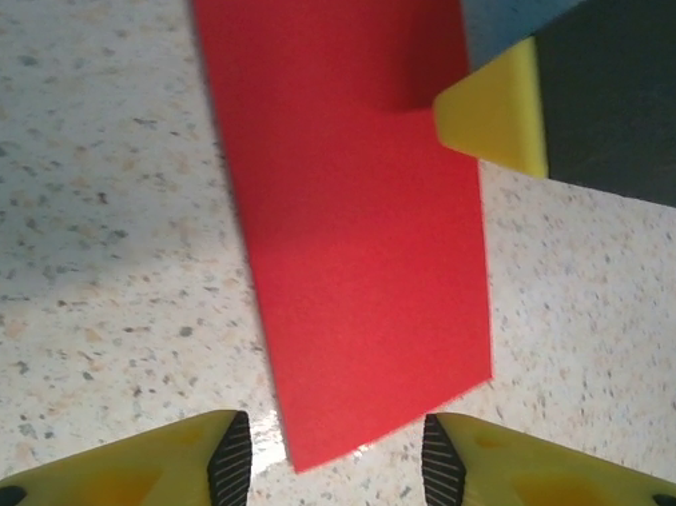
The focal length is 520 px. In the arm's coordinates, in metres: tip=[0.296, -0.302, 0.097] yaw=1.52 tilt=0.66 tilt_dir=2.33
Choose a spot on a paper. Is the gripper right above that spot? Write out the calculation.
Paper: pixel (344, 194)
Spot straight below the gripper: (212, 348)
Gap right in the picture ≈ 0.047 m
Gap up in the picture ≈ 0.052 m
Picture right, in the arm's axes = (cos(yaw), sin(yaw)) = (cos(1.52), sin(1.52)) = (0.051, 0.999)
Picture up, in the arm's axes = (-sin(yaw), cos(yaw)) = (-0.999, 0.051)
Move = gap right × picture right + gap up × picture up = 0.047 × (0.051, 0.999) + 0.052 × (-0.999, 0.051) = (-0.050, 0.050) m
Goal = tip + move = (0.296, -0.302) + (-0.050, 0.050) = (0.246, -0.252) m
Length of the move = √((-0.050)² + 0.050²) = 0.071 m
Lined up (within 0.02 m)? 0.071 ≥ 0.02, so no
